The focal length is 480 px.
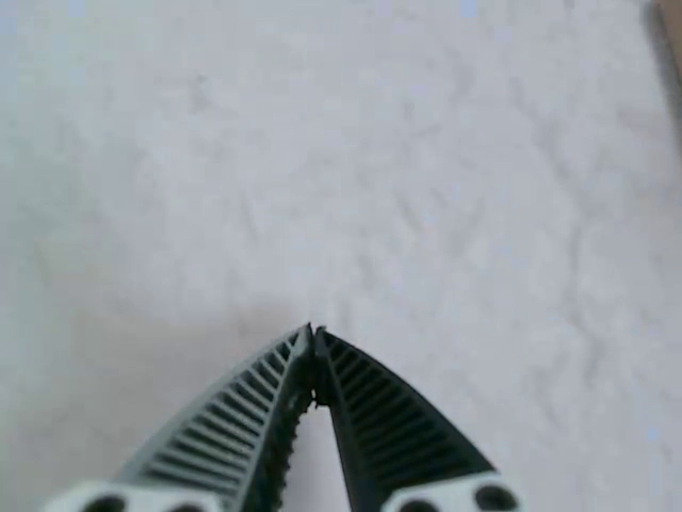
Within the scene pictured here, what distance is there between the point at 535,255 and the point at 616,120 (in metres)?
0.052

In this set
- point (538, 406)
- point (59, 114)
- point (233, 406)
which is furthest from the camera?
point (59, 114)

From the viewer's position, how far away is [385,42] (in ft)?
0.547

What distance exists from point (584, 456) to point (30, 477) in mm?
164

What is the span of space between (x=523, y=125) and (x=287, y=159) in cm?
7.8

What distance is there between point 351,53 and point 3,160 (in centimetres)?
12.6

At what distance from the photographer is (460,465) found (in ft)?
0.275

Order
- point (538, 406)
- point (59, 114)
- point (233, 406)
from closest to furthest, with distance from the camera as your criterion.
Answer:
point (233, 406)
point (538, 406)
point (59, 114)

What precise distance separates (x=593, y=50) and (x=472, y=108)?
0.044 m

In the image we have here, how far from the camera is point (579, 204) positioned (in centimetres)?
15.0

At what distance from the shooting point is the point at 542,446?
0.449ft

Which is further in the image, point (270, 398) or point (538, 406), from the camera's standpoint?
point (538, 406)

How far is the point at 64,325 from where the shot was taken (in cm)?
15.5

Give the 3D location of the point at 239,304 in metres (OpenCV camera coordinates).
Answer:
(-0.032, 0.015, 0.153)

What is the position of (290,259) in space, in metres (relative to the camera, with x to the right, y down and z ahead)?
(-0.016, 0.001, 0.155)

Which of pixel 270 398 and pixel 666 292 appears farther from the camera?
pixel 666 292

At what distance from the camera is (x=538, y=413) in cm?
13.9

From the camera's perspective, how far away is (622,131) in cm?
15.3

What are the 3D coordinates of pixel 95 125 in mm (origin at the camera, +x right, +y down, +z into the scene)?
(-85, -45, 168)

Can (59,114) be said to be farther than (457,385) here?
Yes

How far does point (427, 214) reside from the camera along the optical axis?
15.4 cm

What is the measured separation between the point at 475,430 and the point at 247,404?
0.245 feet

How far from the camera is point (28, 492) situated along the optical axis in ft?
0.477
